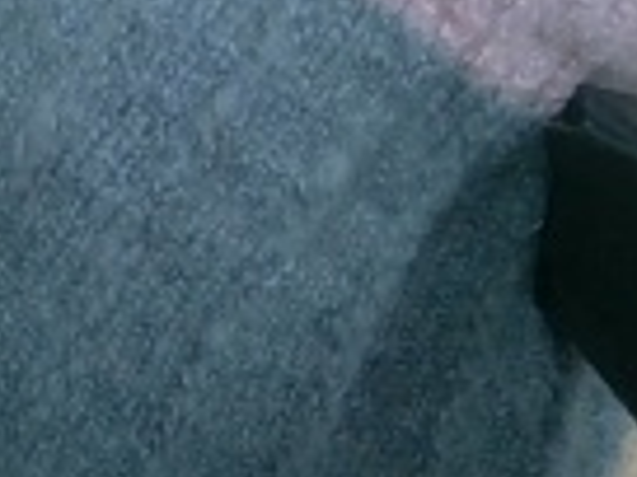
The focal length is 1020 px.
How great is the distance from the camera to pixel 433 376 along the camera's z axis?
9.2 cm

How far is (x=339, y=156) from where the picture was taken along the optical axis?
0.088 m

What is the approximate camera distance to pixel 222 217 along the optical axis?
86 millimetres

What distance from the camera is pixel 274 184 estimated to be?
3.43 inches

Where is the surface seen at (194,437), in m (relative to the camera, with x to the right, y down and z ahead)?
(-0.011, 0.017, 0.087)

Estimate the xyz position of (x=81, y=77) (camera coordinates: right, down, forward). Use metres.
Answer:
(-0.020, -0.014, 0.083)

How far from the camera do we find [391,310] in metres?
0.090

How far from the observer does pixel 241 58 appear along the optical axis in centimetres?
8.5

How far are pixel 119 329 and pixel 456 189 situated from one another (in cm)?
3.1

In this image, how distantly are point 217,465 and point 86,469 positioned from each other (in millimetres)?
11

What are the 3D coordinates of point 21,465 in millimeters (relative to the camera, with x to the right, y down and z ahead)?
(-25, 19, 83)

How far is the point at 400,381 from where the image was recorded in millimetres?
91

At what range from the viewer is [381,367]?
0.091m

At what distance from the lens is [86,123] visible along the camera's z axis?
84 millimetres

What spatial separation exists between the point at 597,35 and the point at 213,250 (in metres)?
0.036

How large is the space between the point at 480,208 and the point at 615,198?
0.013 meters
